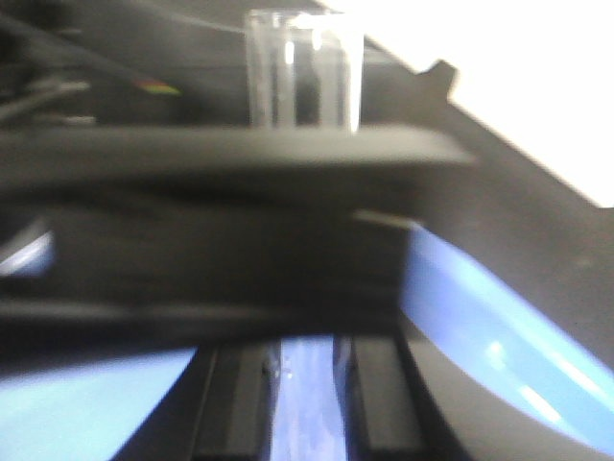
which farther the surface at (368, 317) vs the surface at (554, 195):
the surface at (554, 195)
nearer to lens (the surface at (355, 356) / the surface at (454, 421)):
the surface at (454, 421)
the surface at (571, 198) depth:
30.9 cm
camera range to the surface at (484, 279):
27.7 cm
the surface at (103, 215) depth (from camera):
5.1 cm
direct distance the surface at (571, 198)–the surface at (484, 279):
8.9 cm
